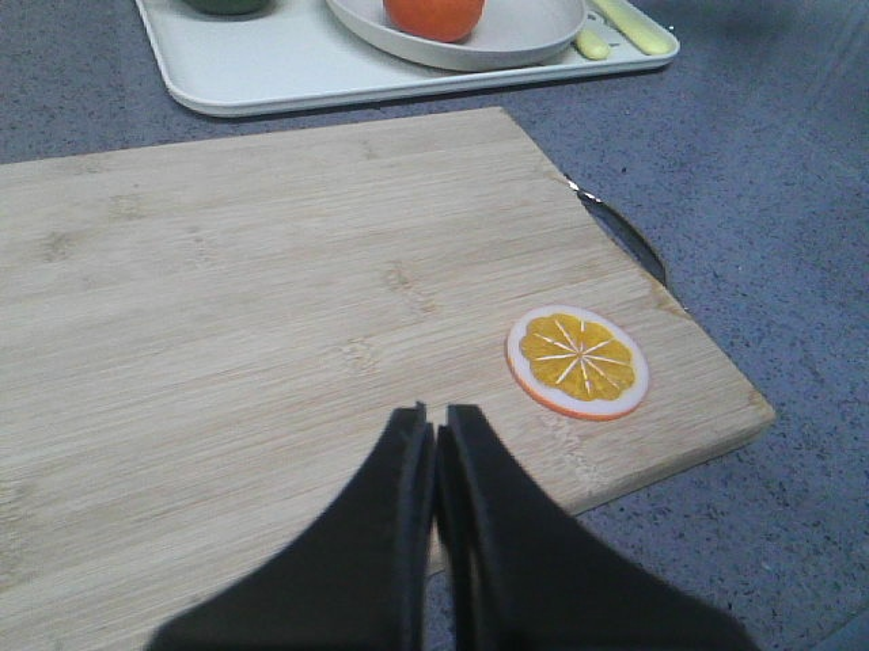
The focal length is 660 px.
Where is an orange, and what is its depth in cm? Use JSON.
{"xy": [572, 358], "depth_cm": 27.0}
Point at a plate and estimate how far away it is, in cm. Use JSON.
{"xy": [518, 33], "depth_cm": 51.9}
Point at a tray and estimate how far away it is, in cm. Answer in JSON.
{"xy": [288, 57], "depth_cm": 44.1}
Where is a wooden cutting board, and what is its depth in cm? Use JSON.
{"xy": [224, 308], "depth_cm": 27.0}
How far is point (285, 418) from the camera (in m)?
0.24
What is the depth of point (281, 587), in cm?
6.6
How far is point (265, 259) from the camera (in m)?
0.29
